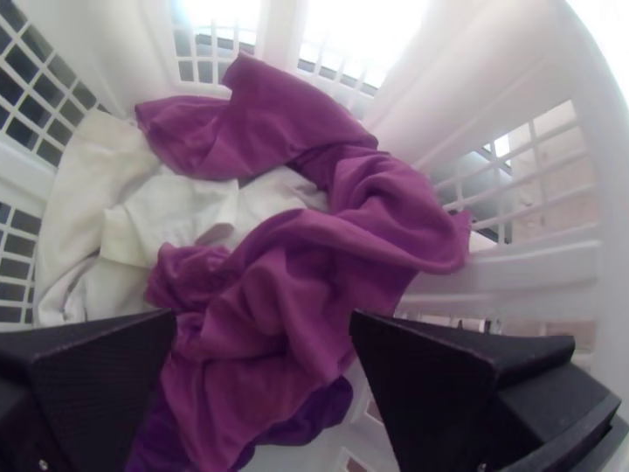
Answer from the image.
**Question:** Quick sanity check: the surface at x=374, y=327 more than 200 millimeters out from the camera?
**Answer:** no

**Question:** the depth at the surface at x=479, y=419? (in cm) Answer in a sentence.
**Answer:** The surface at x=479, y=419 has a depth from the camera of 4.6 centimeters.

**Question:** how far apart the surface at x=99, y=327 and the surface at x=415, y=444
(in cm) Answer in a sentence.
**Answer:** The segment joining the surface at x=99, y=327 and the surface at x=415, y=444 has a length of 9.0 centimeters.

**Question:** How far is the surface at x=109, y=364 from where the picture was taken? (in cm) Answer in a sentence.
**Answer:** The camera is separated from the surface at x=109, y=364 by 5.5 centimeters.

